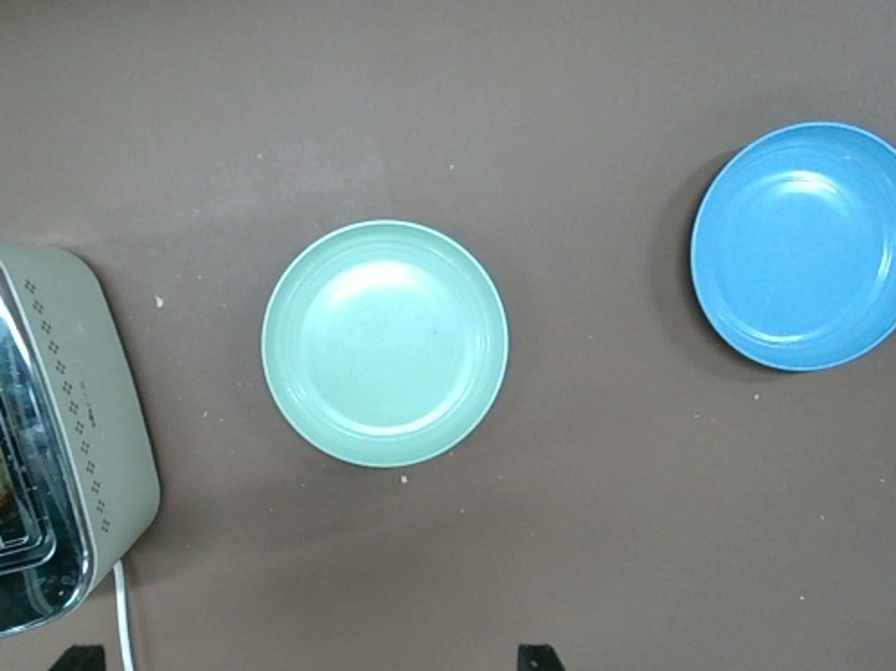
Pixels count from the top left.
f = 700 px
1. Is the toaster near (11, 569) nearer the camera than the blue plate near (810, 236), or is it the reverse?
toaster
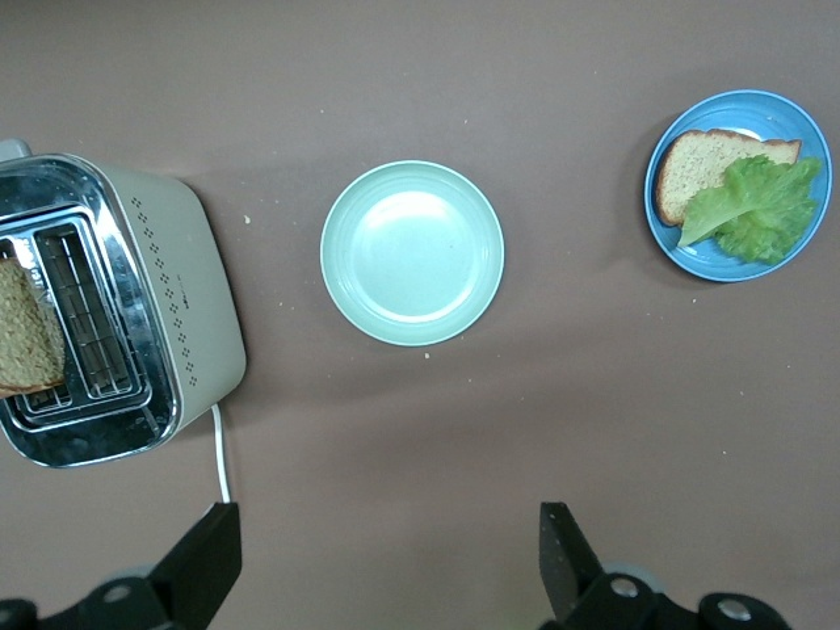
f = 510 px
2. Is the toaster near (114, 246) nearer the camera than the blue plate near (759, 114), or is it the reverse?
toaster
